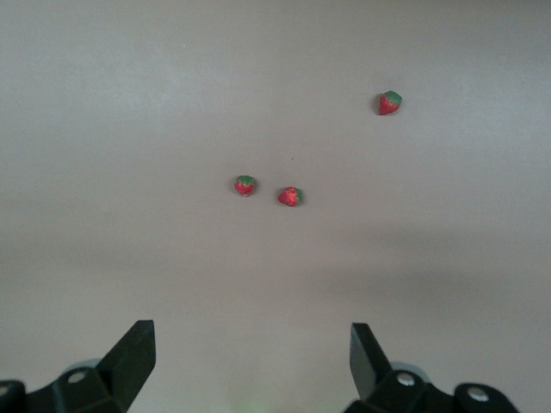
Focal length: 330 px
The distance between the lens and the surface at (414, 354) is 62.4 cm.
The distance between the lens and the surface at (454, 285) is 59.4 cm.
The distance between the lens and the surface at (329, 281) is 59.8 cm.
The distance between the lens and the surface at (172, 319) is 62.2 cm.
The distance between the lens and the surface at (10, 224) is 58.7 cm.
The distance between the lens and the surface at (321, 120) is 53.9 cm.
